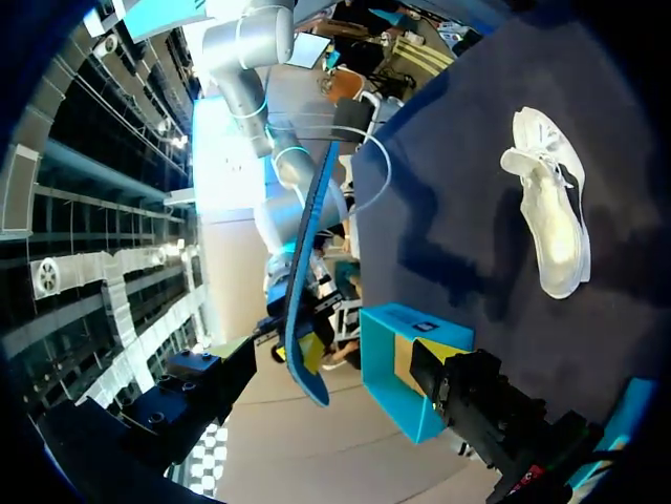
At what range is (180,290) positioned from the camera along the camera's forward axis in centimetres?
564.0

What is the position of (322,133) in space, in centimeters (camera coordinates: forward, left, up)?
(194.9, 10.9, 121.4)

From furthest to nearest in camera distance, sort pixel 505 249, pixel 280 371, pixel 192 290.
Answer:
pixel 192 290, pixel 280 371, pixel 505 249

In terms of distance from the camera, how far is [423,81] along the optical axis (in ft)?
4.206

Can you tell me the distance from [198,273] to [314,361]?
7.088 m

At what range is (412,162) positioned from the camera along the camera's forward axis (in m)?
0.583

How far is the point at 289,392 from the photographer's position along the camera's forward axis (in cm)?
201.4

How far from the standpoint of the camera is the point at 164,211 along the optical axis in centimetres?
487.2

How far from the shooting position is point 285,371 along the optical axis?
2.233 meters

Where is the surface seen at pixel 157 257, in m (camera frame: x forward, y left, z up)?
(4.517, 4.642, -0.016)

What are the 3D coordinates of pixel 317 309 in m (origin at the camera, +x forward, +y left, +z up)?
(0.273, 0.020, -0.065)

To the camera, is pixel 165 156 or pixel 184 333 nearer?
pixel 165 156

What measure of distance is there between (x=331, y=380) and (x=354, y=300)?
1.162 m

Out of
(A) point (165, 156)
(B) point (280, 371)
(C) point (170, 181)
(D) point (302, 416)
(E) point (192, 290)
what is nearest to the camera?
(D) point (302, 416)

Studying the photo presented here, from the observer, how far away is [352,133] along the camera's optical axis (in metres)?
1.448

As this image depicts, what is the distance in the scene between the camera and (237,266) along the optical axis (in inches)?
86.61

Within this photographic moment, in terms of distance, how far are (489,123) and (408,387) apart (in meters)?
0.804

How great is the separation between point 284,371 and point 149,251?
4.713 metres

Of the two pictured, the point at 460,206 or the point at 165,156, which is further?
the point at 165,156

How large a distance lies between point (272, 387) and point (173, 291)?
5128 millimetres

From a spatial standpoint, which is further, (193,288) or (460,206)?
(193,288)

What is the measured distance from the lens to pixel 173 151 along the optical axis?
476.6 centimetres

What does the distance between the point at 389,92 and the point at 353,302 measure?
1982mm
